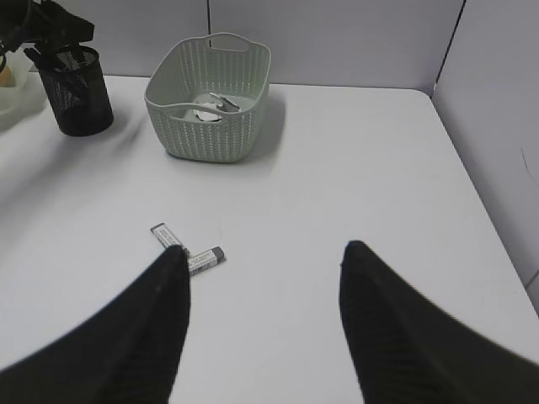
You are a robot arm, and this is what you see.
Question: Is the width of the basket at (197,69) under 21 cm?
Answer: yes

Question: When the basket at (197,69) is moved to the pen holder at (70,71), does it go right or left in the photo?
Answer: left

